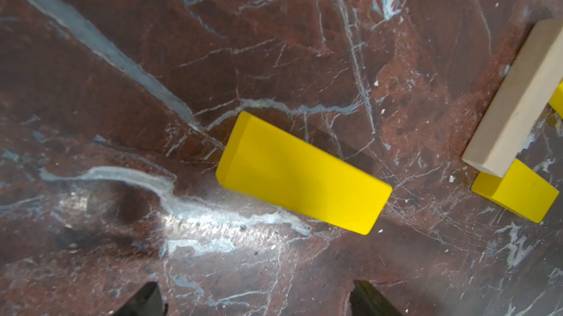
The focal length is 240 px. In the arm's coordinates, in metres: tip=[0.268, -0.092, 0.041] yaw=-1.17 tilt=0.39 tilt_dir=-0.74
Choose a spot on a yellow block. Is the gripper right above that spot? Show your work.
Yellow block: pixel (270, 166)
Where the gripper would land: (236, 245)
Gap right in the picture ≈ 0.012 m
Gap up in the picture ≈ 0.045 m
Picture right, in the arm's axes = (cos(yaw), sin(yaw)) = (cos(-1.17), sin(-1.17)) = (0.390, -0.921)
Picture up, in the arm's axes = (-sin(yaw), cos(yaw)) = (0.921, 0.390)
Move = gap right * picture right + gap up * picture up = 0.012 * (0.390, -0.921) + 0.045 * (0.921, 0.390) = (0.046, 0.006) m
Goal = tip + move = (0.268, -0.092) + (0.046, 0.006) = (0.314, -0.086) m
Length of the move = sqrt(0.046^2 + 0.006^2) = 0.046 m
Lined up (within 0.02 m)? 0.046 >= 0.02, so no
